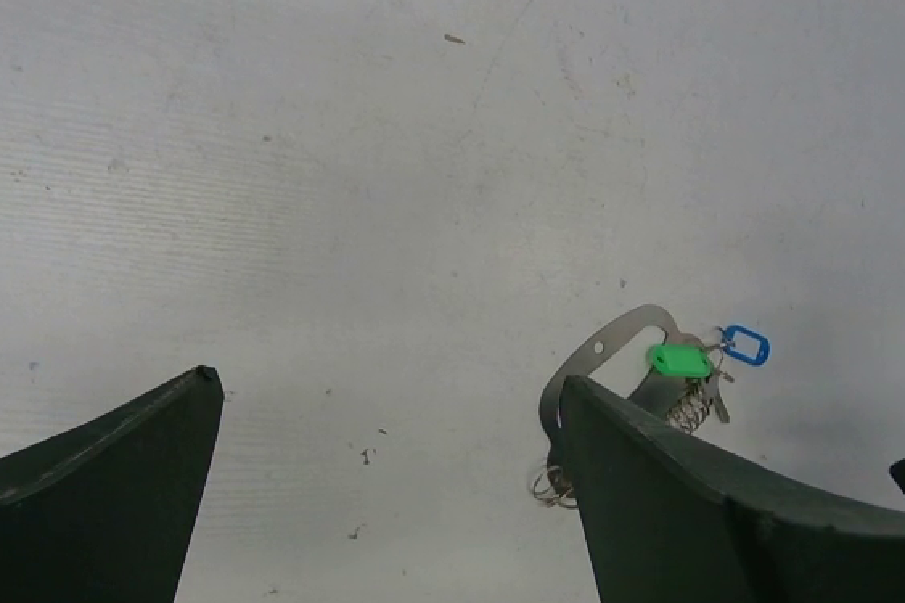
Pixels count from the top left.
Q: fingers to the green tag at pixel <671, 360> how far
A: 0.322 m, roughly.
